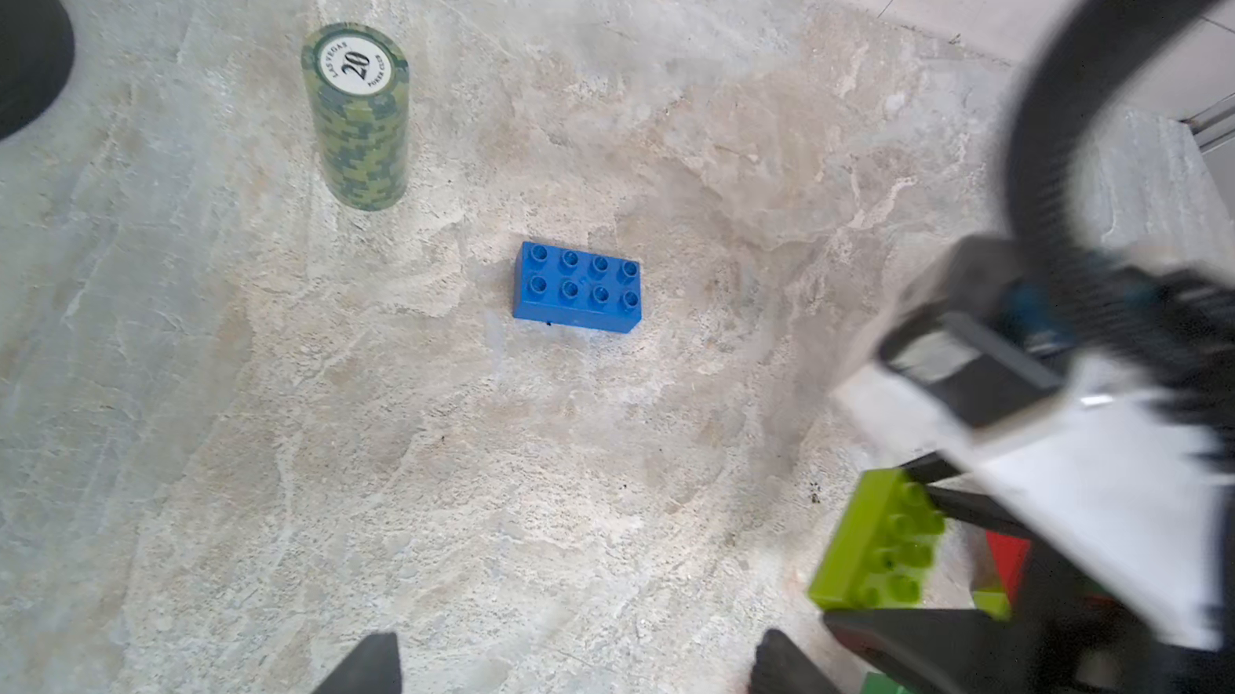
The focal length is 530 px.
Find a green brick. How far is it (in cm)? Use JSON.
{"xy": [882, 551], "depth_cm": 19.9}
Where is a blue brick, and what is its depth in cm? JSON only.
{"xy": [578, 290], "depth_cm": 25.2}
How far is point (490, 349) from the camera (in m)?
0.253
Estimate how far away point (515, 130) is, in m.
0.298
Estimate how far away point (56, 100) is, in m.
0.228
